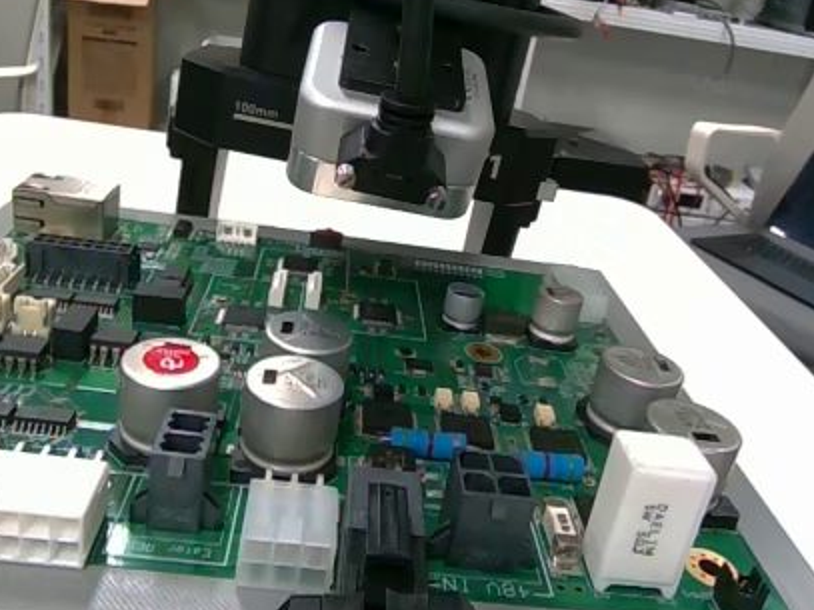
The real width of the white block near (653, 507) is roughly 1.7 cm.
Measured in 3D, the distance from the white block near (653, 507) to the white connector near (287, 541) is 5.8 cm.
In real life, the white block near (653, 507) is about 2.6 cm long.
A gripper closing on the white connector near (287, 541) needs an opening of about 1.4 cm.
